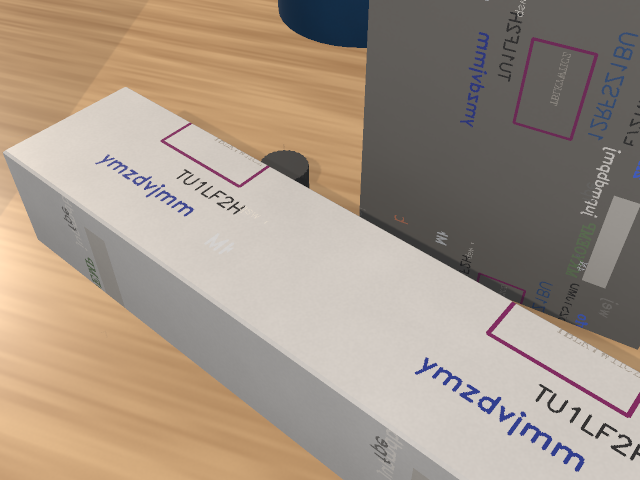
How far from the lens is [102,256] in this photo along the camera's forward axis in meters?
0.205

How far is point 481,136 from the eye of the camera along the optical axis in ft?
0.610

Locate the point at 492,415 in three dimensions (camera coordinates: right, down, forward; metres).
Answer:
(0.036, 0.037, 0.147)

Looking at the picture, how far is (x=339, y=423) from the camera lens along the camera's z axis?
160mm

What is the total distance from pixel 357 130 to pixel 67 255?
122mm

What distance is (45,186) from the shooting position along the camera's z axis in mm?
204

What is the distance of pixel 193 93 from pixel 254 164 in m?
0.111

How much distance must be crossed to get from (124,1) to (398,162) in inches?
8.87

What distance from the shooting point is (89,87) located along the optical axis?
1.007ft

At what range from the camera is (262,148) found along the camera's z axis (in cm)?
27.5

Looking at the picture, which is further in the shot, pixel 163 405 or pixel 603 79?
pixel 163 405

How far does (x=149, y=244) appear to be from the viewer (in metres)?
0.183

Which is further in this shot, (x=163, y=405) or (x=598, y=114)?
(x=163, y=405)

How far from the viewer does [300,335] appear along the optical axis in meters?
0.162

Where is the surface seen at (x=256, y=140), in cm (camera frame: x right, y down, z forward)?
(-2.5, -4.0, 27.9)

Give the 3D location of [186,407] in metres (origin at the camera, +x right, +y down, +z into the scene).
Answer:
(-0.037, 0.046, 0.193)

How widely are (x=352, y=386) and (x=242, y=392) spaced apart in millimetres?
48

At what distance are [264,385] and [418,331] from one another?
0.139 ft

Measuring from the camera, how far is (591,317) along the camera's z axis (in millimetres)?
206
